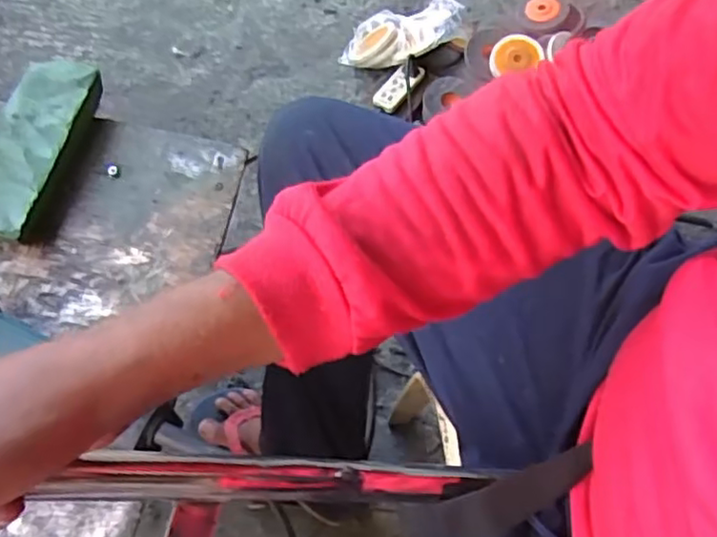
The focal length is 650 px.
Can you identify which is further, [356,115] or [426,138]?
[356,115]

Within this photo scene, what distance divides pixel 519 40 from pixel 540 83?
0.916 meters

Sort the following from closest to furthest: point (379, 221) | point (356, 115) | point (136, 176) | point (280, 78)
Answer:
point (379, 221), point (356, 115), point (136, 176), point (280, 78)

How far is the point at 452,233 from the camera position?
11.43 inches

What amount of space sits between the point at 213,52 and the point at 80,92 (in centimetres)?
65.4

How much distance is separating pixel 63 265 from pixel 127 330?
1.193 ft

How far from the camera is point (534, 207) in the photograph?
11.83 inches

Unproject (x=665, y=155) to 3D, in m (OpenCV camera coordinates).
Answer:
(0.130, -0.048, 0.271)

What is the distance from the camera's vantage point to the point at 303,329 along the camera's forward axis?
0.276 metres

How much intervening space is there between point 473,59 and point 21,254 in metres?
0.851

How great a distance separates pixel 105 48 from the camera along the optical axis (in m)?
1.180

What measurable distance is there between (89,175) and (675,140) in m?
0.508

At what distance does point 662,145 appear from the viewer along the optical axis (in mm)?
268

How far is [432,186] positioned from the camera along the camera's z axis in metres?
0.286

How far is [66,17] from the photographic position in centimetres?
120.4

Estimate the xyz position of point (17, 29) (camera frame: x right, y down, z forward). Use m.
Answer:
(-0.626, -0.440, 1.191)

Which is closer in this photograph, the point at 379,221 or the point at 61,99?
the point at 379,221

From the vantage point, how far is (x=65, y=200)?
0.589 m

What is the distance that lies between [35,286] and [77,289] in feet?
0.115

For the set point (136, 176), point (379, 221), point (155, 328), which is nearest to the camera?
point (155, 328)

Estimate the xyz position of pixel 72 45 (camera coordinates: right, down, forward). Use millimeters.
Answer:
(-520, -408, 1182)

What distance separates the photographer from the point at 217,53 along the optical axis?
118.9cm

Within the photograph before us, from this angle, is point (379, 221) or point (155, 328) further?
point (379, 221)
